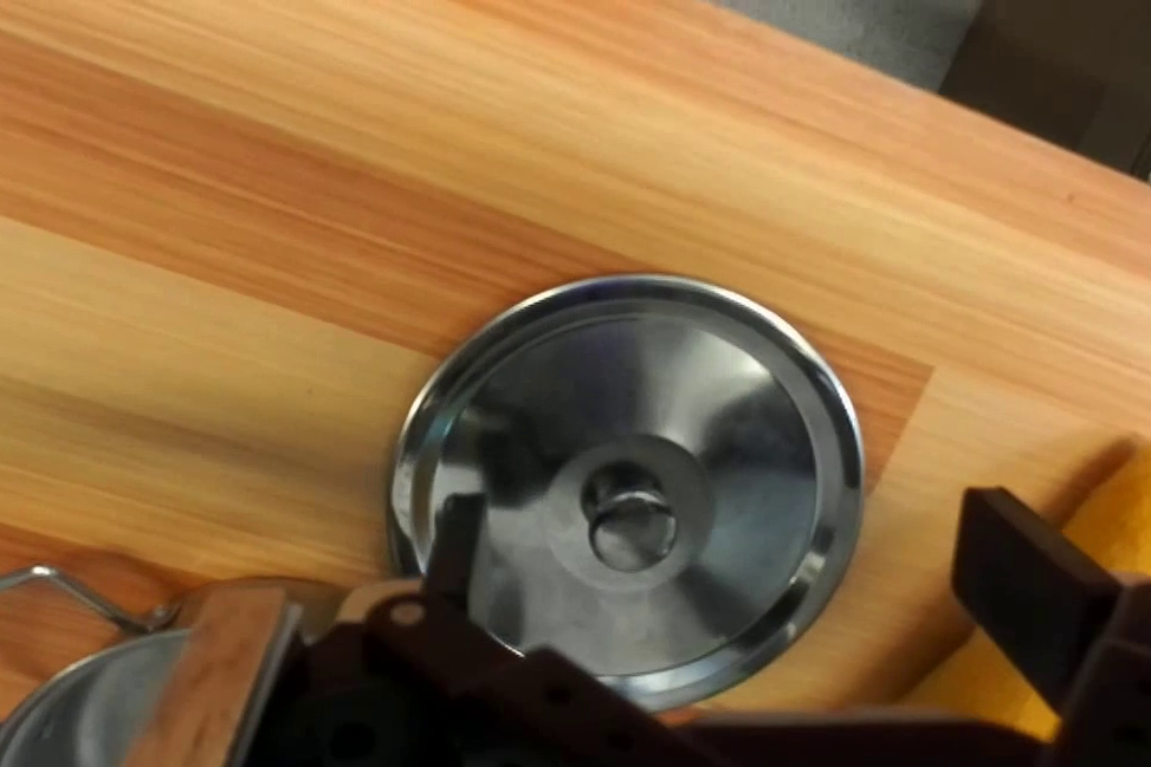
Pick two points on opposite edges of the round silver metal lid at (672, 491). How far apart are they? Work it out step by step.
Real size ≈ 9.8 cm
Edges: (428, 379), (845, 571)
Size in the image = √((845 - 428)² + (571 - 379)²) = 459 px
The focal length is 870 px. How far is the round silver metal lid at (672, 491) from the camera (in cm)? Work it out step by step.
Depth = focal length · real size / size in the image = 870 · 9.8 / 459 = 18.6 cm
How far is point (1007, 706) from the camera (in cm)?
17.1
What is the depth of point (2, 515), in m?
0.172
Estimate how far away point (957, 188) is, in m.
0.165
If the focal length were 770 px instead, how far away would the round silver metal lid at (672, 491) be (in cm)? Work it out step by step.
Depth = focal length · real size / size in the image = 770 · 9.8 / 459 = 16.4 cm
